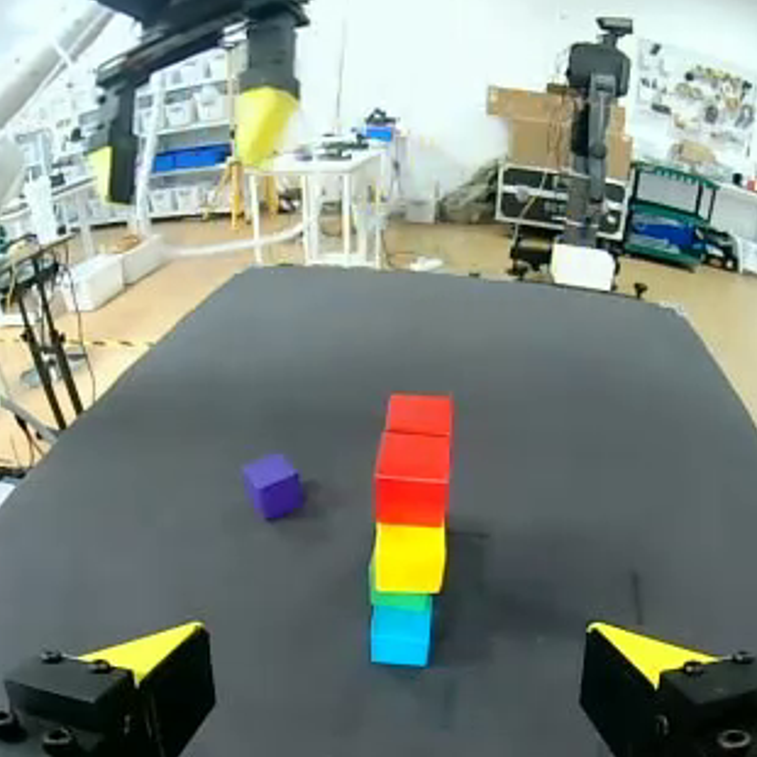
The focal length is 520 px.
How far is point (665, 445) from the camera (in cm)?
42.9
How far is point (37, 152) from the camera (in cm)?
266.7
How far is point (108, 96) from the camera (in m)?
0.202
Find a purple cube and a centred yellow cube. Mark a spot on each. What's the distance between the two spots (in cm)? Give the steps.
Purple cube: pixel (272, 482), depth ~ 33.5 cm
Centred yellow cube: pixel (409, 553), depth ~ 22.6 cm
Gap in the image plane ~ 9.6 cm
Depth gap = 33.5 - 22.6 = 10.9 cm
Distance = sqrt(gap in the image plane**2 + depth gap**2) = sqrt(9.6**2 + 10.9**2) = 14.5 cm
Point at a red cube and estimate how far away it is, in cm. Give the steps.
Pixel: (413, 462)
Opposite edges: (409, 523), (414, 435)
Apparent size = sqrt((414 - 409)**2 + (523 - 435)**2) = 88 px
Actual size ~ 3.9 cm
Distance from the camera = focal length * actual size / apparent size = 520 * 3.9 / 88 = 23.0 cm
